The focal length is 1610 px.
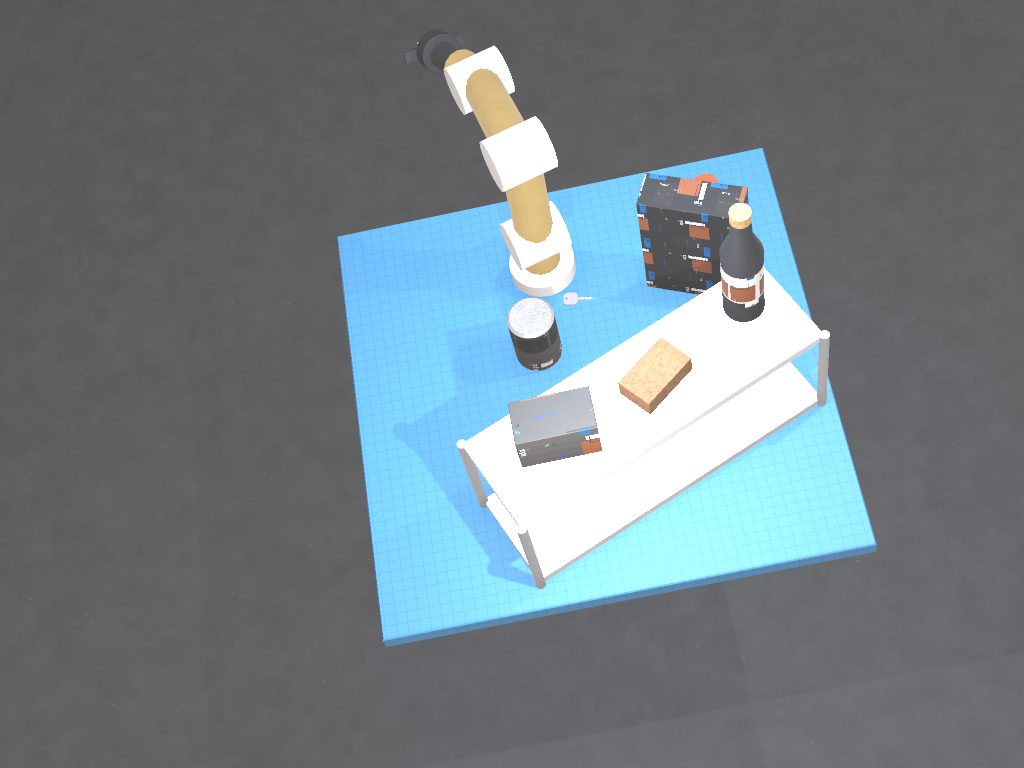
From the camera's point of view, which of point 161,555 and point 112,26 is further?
point 112,26

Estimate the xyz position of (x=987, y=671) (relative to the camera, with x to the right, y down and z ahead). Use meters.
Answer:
(0.853, 0.516, 2.884)

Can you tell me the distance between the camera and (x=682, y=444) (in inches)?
95.63

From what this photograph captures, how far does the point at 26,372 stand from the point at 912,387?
6.174ft

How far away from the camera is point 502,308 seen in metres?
2.61

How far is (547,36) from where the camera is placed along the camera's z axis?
3.76 m

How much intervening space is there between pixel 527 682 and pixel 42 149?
5.880ft

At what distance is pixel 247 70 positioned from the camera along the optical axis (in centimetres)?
384.1

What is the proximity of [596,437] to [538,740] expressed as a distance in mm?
949

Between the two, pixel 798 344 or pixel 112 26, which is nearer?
pixel 798 344

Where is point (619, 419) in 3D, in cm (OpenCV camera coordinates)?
(15.1, 5.0, 225.3)

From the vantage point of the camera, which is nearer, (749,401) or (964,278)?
(749,401)

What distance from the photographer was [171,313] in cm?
352.9

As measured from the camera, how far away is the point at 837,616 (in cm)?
297.4

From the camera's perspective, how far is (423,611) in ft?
7.79

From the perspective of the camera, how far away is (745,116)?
3560mm

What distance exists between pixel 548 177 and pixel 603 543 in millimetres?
1364
